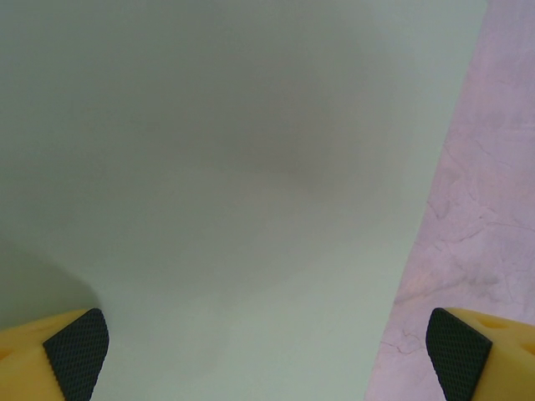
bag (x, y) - Not in this picture
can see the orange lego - N
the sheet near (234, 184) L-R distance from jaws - Left: 1.0 centimetres
